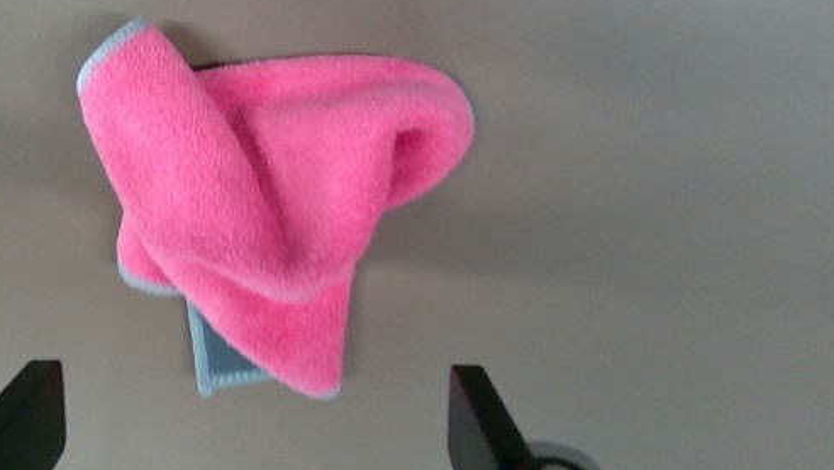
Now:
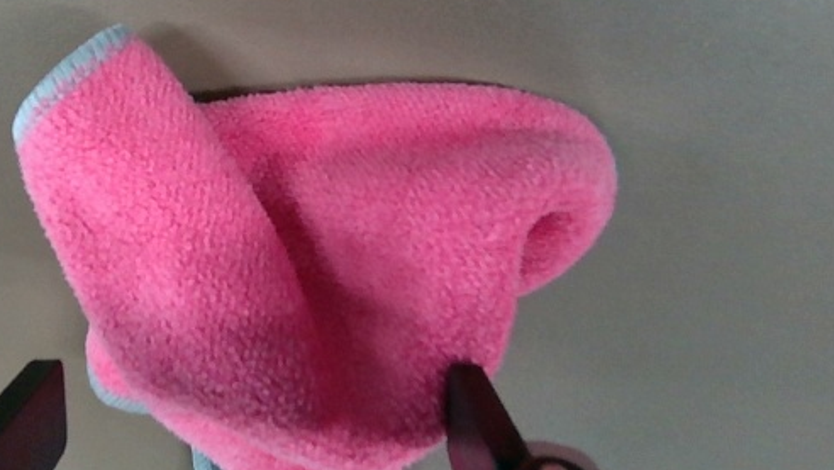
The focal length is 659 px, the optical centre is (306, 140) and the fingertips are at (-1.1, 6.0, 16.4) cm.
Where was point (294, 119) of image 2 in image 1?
[254, 80]
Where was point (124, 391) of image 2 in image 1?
[143, 272]
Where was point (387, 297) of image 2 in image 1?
[310, 183]
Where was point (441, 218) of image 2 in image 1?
[342, 129]
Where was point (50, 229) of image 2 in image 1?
[98, 145]
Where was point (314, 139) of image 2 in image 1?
[267, 93]
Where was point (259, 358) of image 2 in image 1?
[226, 215]
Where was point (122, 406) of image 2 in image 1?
[142, 287]
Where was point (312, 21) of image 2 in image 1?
[265, 17]
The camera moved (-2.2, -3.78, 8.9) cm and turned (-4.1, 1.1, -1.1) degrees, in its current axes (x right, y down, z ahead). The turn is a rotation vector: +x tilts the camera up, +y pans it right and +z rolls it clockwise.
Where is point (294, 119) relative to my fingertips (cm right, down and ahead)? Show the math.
Same point in image 1: (254, 80)
Lens distortion: small
Without the rotation = (254, 80) rotated by (4.1, -1.1, 1.1) degrees = (242, 31)
Shift in y = 31 - 119 = -88 px
Pixels from centre = 31 - 140 = -109 px
Depth = (focal length × move down - pixels from centre × move ahead) / shift = (659 × (-3.78) - (-109) × 8.9) / (-88) = (-2491.02 - (-970.1)) / (-88) = -1520.92 / (-88) = 17.3 cm
Right of the camera = (x - centre x) × depth / focal length = (294 - 306) × 17.3 / 659 = -0.3 cm
Down from the camera = (y - centre y) × depth / focal length = (119 - 140) × 17.3 / 659 = -0.6 cm
From the fingertips = (right, down, depth) - fingertips = (-0.3, -0.6, 17.3) - (-1.1, 6.0, 16.4) = (0.8, -6.6, 0.9) cm
Between the fingers? no
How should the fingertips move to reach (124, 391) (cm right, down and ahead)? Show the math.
Same point in image 1: (143, 272)
Lens distortion: small
Without the rotation = (143, 272) rotated by (4.1, -1.1, 1.1) degrees = (129, 221)
Shift in y = 221 - 391 = -170 px
Pixels from centre = 221 - 140 = 81 px
Depth = (focal length × move down - pixels from centre × move ahead) / shift = (659 × (-3.78) - 81 × 8.9) / (-170) = (-2491.02 - 720.9) / (-170) = -3211.92 / (-170) = 18.9 cm
Right of the camera = (x - centre x) × depth / focal length = (124 - 306) × 18.9 / 659 = -5.2 cm
Down from the camera = (y - centre y) × depth / focal length = (391 - 140) × 18.9 / 659 = 7.2 cm
From the fingertips = (right, down, depth) - fingertips = (-5.2, 7.2, 18.9) - (-1.1, 6.0, 16.4) = (-4.1, 1.2, 2.5) cm
Between the fingers? no
